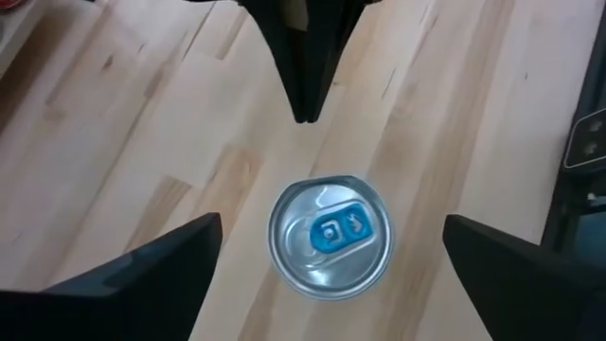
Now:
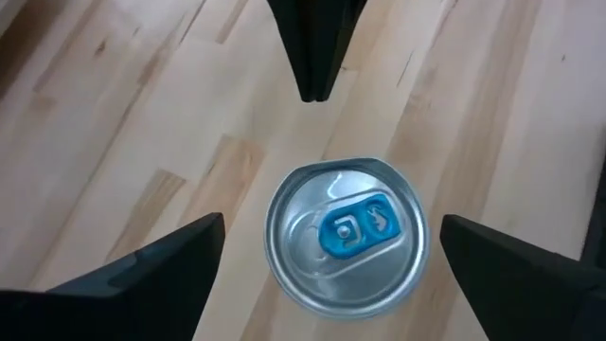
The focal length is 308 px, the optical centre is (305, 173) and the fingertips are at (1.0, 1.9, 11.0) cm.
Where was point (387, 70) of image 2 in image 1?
[372, 85]
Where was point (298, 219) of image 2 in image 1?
[293, 224]
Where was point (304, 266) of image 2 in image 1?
[298, 260]
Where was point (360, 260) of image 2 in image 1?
[341, 254]
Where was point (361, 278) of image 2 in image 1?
[342, 269]
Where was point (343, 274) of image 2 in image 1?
[328, 265]
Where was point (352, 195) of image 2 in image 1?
[335, 204]
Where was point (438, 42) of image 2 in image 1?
[419, 58]
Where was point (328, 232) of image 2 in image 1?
[316, 233]
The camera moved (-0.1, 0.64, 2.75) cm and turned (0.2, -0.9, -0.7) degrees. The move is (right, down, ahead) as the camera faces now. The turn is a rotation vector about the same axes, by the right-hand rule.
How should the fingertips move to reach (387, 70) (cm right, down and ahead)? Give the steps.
Match in image 1: (372, 85)
Lens distortion: small
Without the rotation = (372, 85) rotated by (-0.2, 0.9, 0.7) degrees = (378, 87)
Shift in y = 87 - 70 = 17 px
Pixels from centre = 87 - 173 = -86 px
Depth = (focal length * move down - pixels from centre * move ahead) / shift = (308 * 0.64 - (-86) * 2.75) / 17 = (197.12 - (-236.5)) / 17 = 433.62 / 17 = 25.5 cm
Right of the camera = (x - centre x) * depth / focal length = (387 - 305) * 25.5 / 308 = 6.8 cm
Down from the camera = (y - centre y) * depth / focal length = (70 - 173) * 25.5 / 308 = -8.5 cm
From the fingertips = (right, down, depth) - fingertips = (6.8, -8.5, 25.5) - (1.0, 1.9, 11.0) = (5.8, -10.4, 14.5) cm
Is that point where the fingertips would close? no
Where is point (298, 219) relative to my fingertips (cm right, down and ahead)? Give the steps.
Match in image 1: (293, 224)
Lens distortion: small
Without the rotation = (293, 224) rotated by (-0.2, 0.9, 0.7) degrees = (297, 225)
Shift in y = 225 - 219 = 6 px, too small to triangulate
Depth: about 10.3 cm
Right of the camera = (x - centre x) * depth / focal length = (298 - 305) * 10.3 / 308 = -0.2 cm
Down from the camera = (y - centre y) * depth / focal length = (219 - 173) * 10.3 / 308 = 1.5 cm
From the fingertips = (right, down, depth) - fingertips = (-0.2, 1.5, 10.3) - (1.0, 1.9, 11.0) = (-1.2, -0.4, -0.7) cm
Is that point where the fingertips would close? yes
